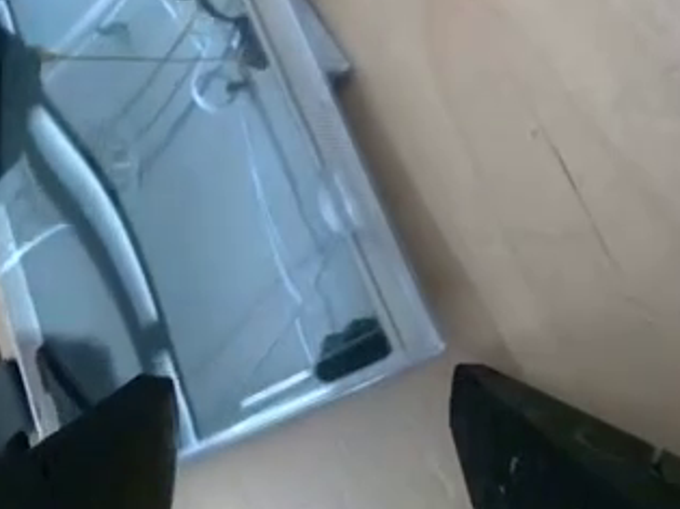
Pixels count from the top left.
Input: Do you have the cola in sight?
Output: No.
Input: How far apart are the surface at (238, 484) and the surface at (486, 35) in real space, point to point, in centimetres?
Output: About 10.4 cm.
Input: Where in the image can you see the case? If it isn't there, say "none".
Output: (389, 346)
